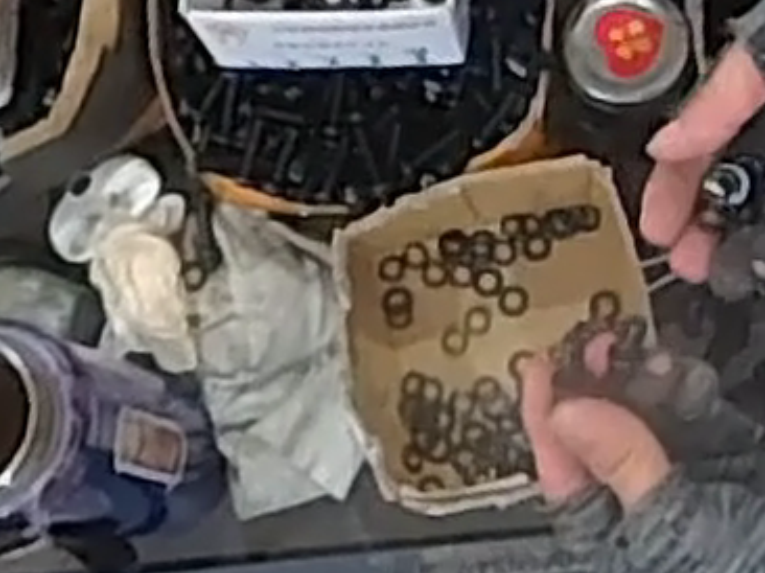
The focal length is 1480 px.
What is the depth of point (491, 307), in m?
0.66
